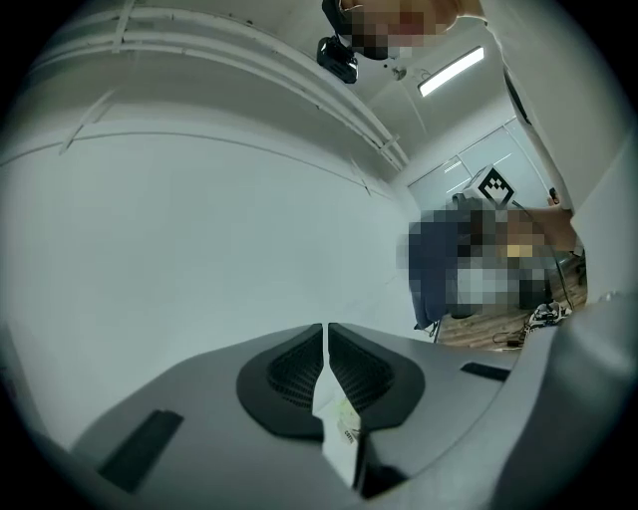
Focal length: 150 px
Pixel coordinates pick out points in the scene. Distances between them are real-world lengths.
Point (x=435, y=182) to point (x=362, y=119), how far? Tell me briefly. My estimate is 1.65 meters.
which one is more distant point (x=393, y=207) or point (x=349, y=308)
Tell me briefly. That would be point (x=393, y=207).
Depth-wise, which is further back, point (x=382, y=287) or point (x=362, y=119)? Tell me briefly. Point (x=362, y=119) is farther.
